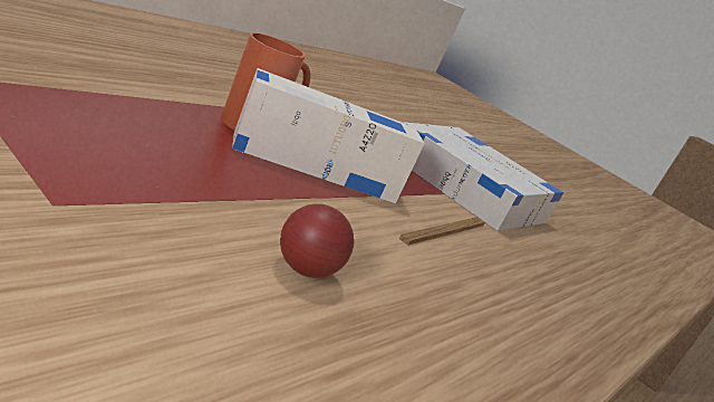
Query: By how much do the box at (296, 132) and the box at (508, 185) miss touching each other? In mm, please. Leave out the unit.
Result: 101
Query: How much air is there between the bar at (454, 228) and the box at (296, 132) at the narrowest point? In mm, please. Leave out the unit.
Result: 58
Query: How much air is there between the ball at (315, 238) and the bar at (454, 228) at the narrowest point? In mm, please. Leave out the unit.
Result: 141
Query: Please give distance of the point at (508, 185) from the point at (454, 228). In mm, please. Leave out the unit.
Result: 125
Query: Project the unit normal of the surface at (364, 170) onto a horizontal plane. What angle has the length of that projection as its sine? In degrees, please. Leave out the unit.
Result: 90
